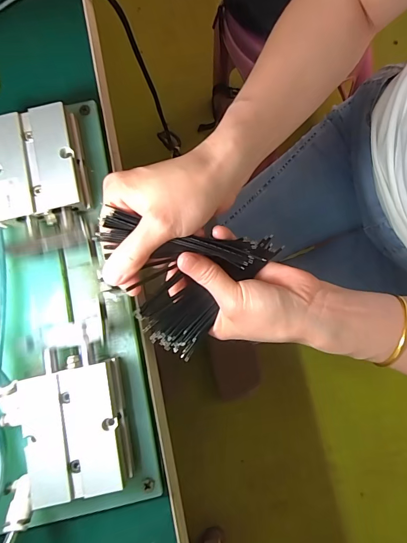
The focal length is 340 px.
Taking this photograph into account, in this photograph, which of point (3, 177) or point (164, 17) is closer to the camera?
point (3, 177)

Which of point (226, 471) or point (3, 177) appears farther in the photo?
point (226, 471)

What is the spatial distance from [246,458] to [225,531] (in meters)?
0.174

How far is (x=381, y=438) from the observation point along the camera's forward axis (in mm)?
919

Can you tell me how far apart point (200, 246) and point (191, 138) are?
91.1 cm

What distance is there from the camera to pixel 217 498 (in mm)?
935

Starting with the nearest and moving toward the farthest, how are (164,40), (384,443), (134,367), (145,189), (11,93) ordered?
1. (145,189)
2. (134,367)
3. (11,93)
4. (384,443)
5. (164,40)

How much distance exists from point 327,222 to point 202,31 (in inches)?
39.84

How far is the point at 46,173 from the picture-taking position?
0.241 metres

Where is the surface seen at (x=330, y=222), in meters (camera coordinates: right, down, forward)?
(0.190, -0.074, 0.462)

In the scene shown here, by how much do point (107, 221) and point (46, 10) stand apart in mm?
195

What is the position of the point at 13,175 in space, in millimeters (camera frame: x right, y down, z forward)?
(-123, -67, 243)

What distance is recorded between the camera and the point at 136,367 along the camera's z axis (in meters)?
0.242

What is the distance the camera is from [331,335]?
0.759ft

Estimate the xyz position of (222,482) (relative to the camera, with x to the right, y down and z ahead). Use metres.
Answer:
(0.065, 0.556, 0.939)

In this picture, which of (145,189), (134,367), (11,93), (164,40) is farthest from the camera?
(164,40)

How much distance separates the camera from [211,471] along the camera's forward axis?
94.4 cm

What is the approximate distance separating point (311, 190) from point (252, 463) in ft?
2.663

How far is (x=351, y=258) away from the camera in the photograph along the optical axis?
1.481ft

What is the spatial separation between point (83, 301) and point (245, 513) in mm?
930

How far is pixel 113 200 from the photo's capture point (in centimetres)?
22.4

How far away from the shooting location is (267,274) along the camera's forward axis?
25.4cm

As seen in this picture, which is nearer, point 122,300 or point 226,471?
point 122,300
